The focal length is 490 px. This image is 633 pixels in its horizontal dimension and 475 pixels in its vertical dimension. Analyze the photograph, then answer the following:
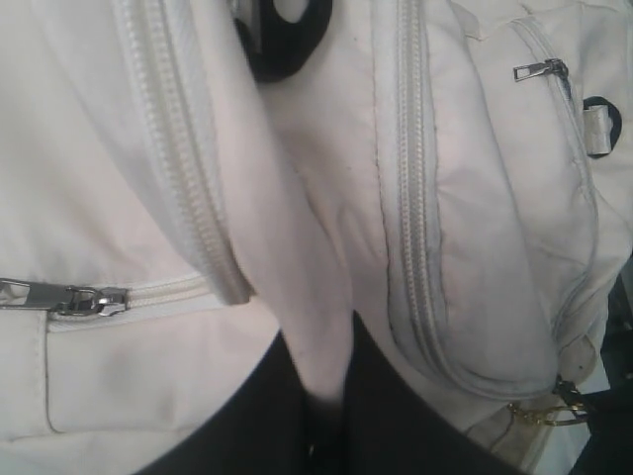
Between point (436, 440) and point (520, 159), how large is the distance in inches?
13.05

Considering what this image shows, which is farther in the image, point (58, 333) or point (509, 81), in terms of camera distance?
point (509, 81)

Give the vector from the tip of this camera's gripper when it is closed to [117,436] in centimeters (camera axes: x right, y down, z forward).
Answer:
(-8.3, 6.0, 8.4)

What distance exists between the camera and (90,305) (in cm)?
20.4

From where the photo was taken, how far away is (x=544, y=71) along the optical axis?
1.175ft

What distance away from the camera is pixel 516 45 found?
37.2 cm

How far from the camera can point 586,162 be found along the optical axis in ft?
1.198

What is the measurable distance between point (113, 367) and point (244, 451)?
0.527 feet

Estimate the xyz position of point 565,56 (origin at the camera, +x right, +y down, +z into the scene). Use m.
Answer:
(0.184, -0.117, 0.362)

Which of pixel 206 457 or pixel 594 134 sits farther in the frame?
pixel 594 134

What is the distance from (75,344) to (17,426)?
0.130ft

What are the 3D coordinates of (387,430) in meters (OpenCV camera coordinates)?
(0.010, 0.030, 0.069)

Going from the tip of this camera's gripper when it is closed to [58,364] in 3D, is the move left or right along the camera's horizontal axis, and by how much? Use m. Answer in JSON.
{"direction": "left", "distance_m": 0.107}

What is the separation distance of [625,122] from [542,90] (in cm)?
7.7

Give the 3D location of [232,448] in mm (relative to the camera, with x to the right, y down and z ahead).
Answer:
(-11, 30, 64)

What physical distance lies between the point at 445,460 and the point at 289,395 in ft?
0.089

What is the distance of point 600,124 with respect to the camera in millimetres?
367

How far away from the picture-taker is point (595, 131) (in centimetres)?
36.7

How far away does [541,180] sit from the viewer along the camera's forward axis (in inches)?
14.05

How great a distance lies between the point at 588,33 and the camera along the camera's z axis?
366 millimetres

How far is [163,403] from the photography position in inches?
7.85

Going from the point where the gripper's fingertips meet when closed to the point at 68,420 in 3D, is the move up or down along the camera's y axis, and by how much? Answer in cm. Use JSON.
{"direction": "down", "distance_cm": 5.2}

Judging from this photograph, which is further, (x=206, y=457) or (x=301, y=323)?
(x=301, y=323)

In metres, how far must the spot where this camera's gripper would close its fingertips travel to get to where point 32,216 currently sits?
0.147

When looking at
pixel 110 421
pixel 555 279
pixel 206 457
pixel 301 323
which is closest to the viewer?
pixel 206 457

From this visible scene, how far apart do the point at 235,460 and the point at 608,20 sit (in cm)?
42.5

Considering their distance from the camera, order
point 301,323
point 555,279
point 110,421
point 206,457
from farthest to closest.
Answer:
point 555,279 → point 110,421 → point 301,323 → point 206,457
